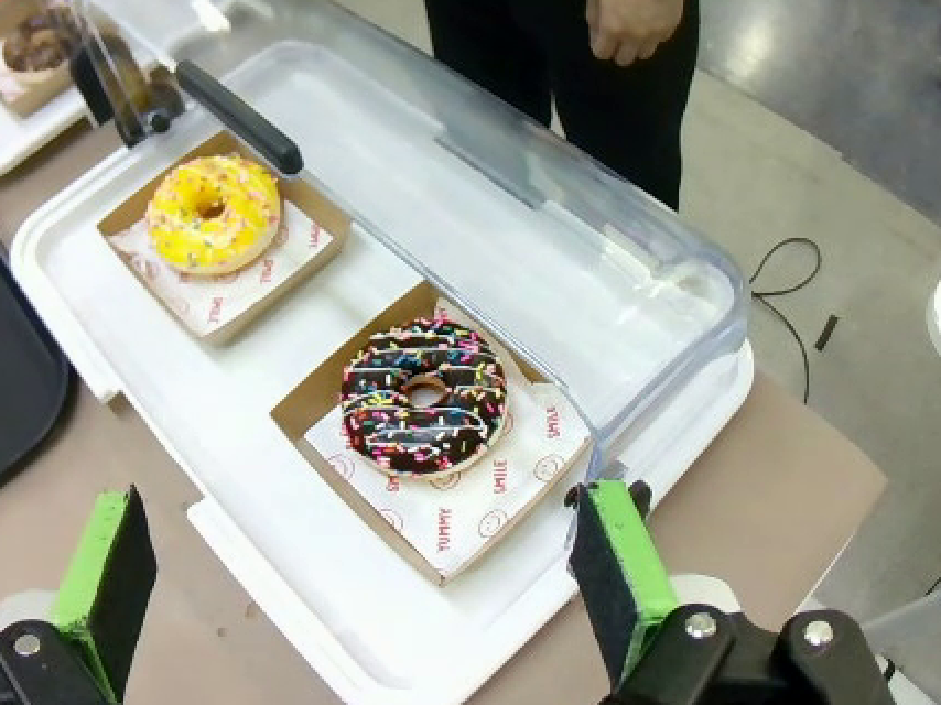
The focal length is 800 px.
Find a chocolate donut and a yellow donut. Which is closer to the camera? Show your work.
Chocolate donut: at (439, 358), depth ≈ 43.1 cm
Yellow donut: at (214, 212), depth ≈ 53.2 cm
Compare the depths: 43.1 < 53.2
Answer: chocolate donut
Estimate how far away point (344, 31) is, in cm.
41.9
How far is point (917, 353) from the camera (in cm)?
129.8
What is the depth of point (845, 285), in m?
1.406
